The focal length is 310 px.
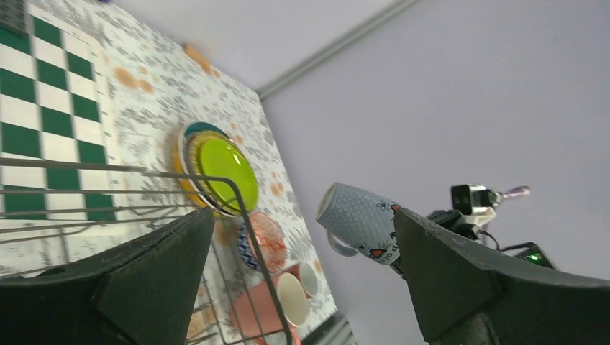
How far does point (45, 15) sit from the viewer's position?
0.431m

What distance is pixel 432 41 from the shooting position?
840mm

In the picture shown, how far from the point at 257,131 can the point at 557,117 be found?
0.743 m

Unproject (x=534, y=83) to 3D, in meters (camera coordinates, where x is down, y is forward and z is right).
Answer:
(-0.223, 0.735, 0.547)

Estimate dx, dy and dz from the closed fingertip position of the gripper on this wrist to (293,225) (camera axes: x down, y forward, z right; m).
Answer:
(0.113, 0.676, -0.031)

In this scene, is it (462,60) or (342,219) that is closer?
(342,219)

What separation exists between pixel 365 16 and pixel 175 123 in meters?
0.624

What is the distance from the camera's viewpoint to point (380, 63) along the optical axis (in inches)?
35.08

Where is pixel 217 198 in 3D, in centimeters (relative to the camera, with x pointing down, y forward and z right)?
(3.7, 52.2, -15.0)

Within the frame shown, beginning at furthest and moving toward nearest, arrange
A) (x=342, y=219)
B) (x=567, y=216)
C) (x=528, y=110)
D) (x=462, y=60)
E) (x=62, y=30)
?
(x=462, y=60) → (x=528, y=110) → (x=567, y=216) → (x=62, y=30) → (x=342, y=219)

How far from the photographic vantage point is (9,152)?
0.318 metres

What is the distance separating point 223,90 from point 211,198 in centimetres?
40.0

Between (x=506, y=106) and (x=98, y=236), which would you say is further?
(x=506, y=106)

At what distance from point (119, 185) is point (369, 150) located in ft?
2.094

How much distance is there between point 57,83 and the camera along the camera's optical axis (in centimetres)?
40.2

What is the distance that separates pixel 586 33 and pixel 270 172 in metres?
0.820

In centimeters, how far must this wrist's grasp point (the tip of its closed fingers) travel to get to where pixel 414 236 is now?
5.3

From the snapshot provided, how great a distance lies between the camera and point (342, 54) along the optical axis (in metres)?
0.940

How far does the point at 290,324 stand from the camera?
44.5 cm

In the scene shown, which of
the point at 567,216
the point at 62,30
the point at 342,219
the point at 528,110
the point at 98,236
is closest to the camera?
the point at 342,219

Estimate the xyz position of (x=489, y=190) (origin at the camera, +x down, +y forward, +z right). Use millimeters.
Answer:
(19, 390, 233)

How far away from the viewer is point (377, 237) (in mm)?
316

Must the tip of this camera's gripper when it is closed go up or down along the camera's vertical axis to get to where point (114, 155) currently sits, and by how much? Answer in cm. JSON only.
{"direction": "up", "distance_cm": 4.7}

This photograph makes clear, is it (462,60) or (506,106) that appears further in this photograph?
(462,60)

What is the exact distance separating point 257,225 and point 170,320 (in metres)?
0.510

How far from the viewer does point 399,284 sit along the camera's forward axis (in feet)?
2.636

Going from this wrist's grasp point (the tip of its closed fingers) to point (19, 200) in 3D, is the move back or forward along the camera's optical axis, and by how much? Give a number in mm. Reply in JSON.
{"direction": "forward", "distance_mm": 159}
